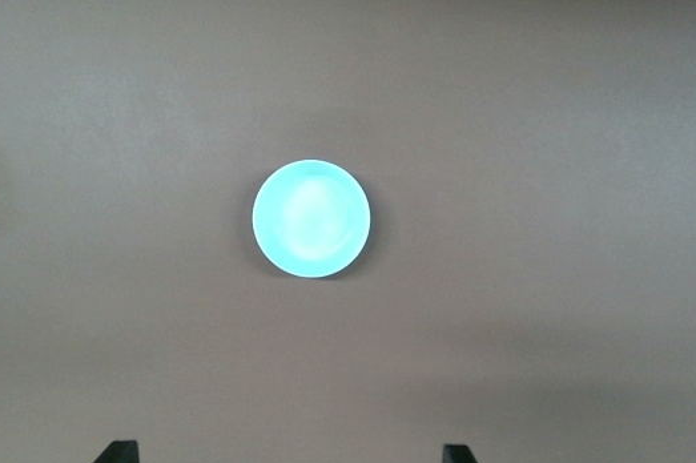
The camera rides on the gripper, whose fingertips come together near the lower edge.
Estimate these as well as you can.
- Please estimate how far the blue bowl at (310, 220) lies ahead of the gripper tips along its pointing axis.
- Roughly 40.9 cm.
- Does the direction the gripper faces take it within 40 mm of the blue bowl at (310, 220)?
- Nope.
